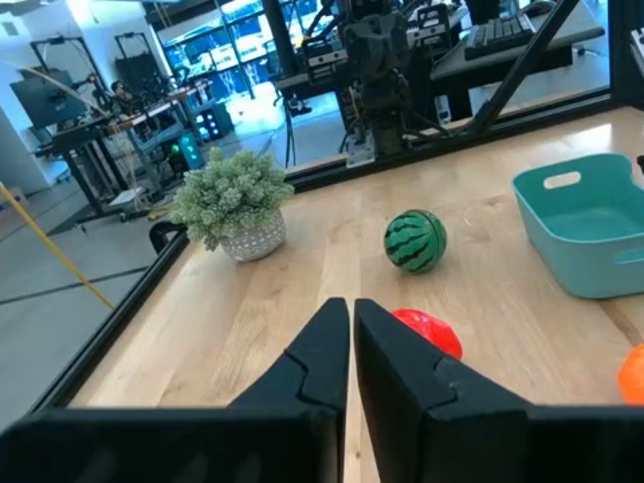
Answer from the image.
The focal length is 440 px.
(1) What's the distance to pixel (561, 349) from the camera position, in centimeters?
Solution: 31.0 centimeters
(2) What's the distance to pixel (141, 156) from the camera position, in centimeters?
Solution: 441.7 centimeters
(3) What's the distance to pixel (24, 28) from the camera position, in centimeters?
Solution: 468.9 centimeters
(4) What's the distance to pixel (12, 254) from the camera position, in centimeters?
Solution: 433.7 centimeters
(5) What's the distance to pixel (542, 192) from the camera position, in centimeters?
Solution: 44.2 centimeters
